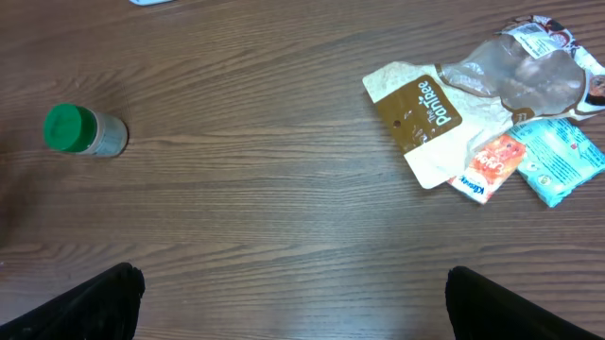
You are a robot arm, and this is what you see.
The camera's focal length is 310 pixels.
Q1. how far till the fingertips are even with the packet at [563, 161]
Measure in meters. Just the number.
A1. 0.224

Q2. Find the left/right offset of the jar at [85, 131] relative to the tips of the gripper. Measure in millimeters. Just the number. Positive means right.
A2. -292

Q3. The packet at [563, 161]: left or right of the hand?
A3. right

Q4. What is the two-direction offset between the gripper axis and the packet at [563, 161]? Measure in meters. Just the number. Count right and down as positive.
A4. 0.276, 0.054

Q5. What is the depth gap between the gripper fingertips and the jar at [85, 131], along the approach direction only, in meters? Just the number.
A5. 0.320

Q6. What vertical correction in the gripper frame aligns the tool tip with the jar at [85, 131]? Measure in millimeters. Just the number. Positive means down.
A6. 54

